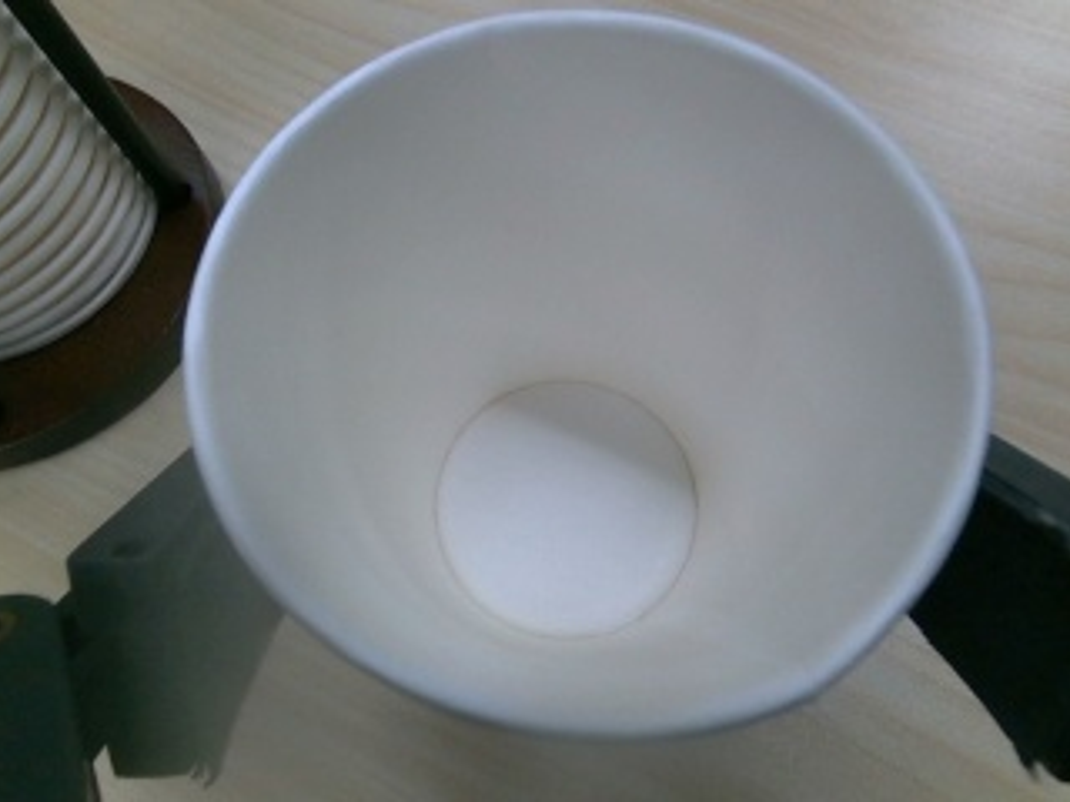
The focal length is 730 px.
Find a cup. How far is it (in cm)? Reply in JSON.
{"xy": [586, 335], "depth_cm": 13.9}
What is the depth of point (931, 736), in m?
0.135
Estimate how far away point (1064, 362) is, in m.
0.163
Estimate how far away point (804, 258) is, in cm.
9.8
